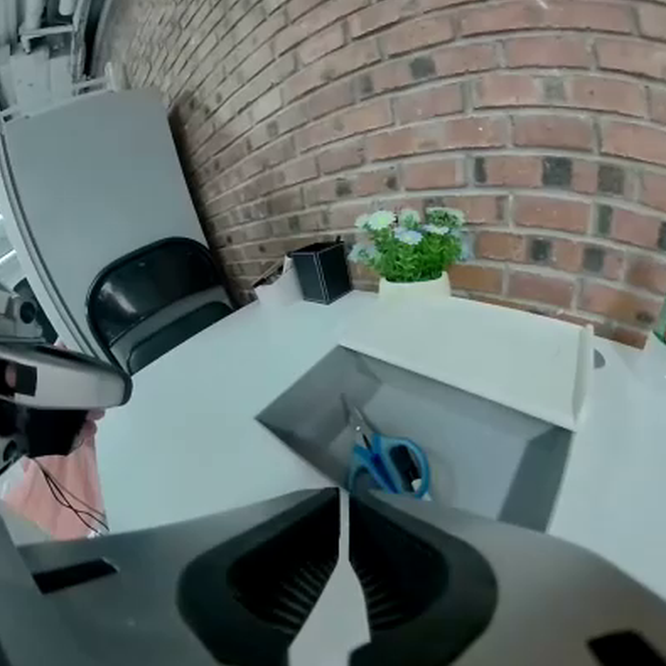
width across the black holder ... 11 cm
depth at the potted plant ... 34 cm
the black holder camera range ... 50 cm
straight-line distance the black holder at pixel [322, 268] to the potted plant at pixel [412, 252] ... 22 cm
